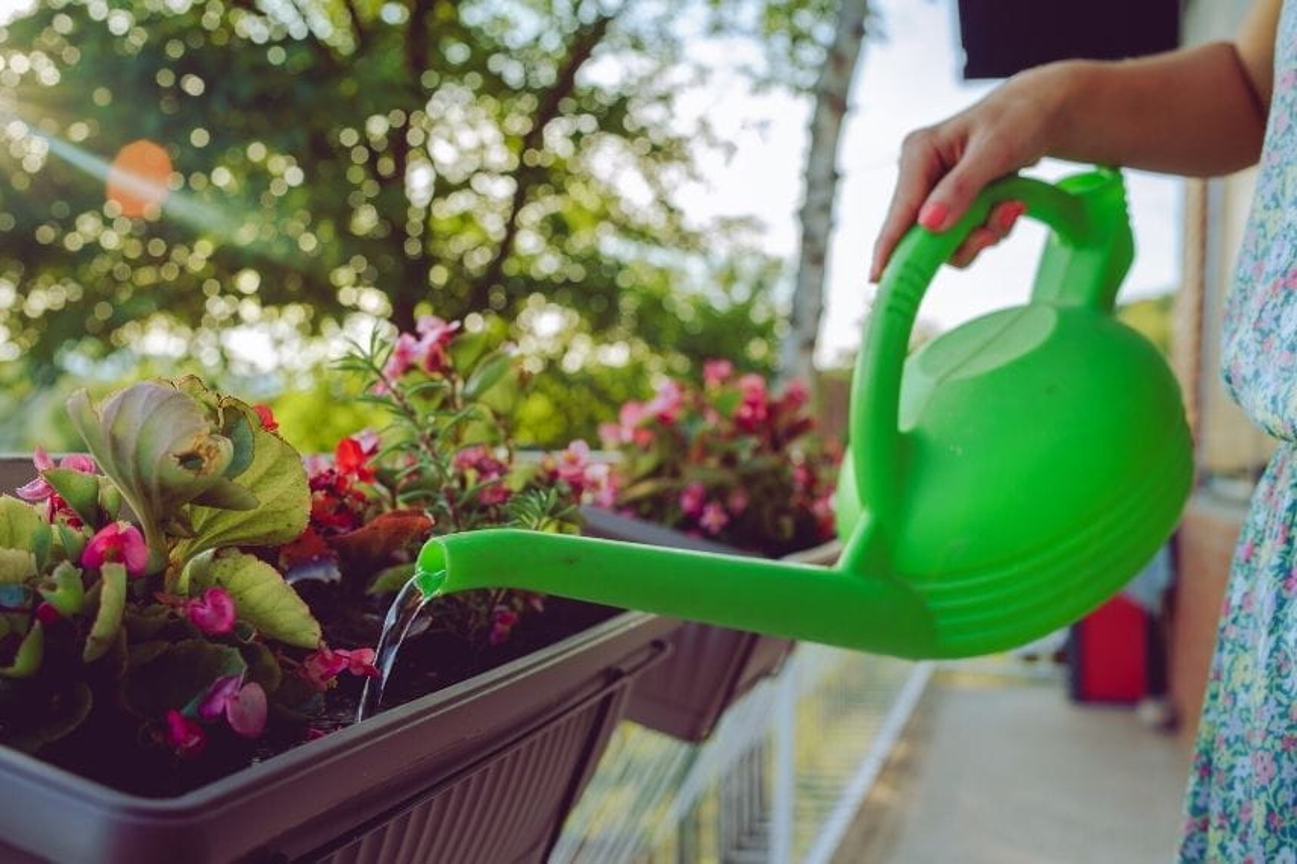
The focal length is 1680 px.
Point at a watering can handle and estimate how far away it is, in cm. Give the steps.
Location: (918, 259)
Edge pixels: (849, 550), (1109, 172)
Size in pixels = sqrt((1109 - 849)^2 + (550 - 172)^2) = 459 px
Real size: about 25.6 cm
Depth = focal length * real size / size in pixels = 1680 * 25.6 / 459 = 93.7 cm
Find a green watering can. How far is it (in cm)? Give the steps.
Location: (937, 467)
Edge pixels: (428, 594), (1161, 364)
Size in pixels = sqrt((1161 - 428)^2 + (594 - 364)^2) = 768 px
Real size: about 41.5 cm
Depth = focal length * real size / size in pixels = 1680 * 41.5 / 768 = 90.8 cm
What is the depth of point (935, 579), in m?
0.893
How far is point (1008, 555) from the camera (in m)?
0.898
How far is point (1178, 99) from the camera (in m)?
1.034
